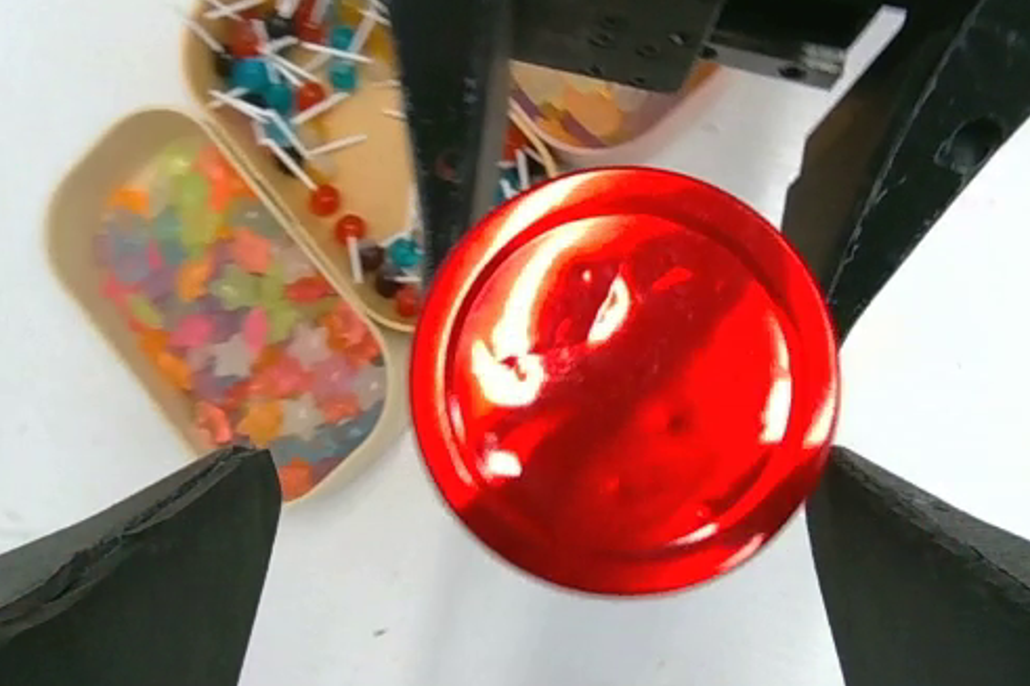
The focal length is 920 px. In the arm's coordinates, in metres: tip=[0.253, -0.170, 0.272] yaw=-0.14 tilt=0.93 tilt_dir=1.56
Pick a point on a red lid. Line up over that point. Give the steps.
Red lid: at (624, 347)
Where the gripper would land: (536, 470)
Gap right in the image ≈ 0.015 m
Gap up in the image ≈ 0.019 m
Image right, in the arm's axes = (cos(yaw), sin(yaw)) = (cos(-0.14), sin(-0.14)) = (0.990, -0.140)
Image up, in the arm's axes = (-sin(yaw), cos(yaw)) = (0.140, 0.990)
Move = gap right · image right + gap up · image up = 0.015 · (0.990, -0.140) + 0.019 · (0.140, 0.990) = (0.018, 0.017) m
Goal = tip + move = (0.253, -0.170) + (0.018, 0.017) = (0.271, -0.153) m
Length of the move = √(0.018² + 0.017²) = 0.025 m
Already lined up (within 0.02 m)? 0.025 ≥ 0.02, so no
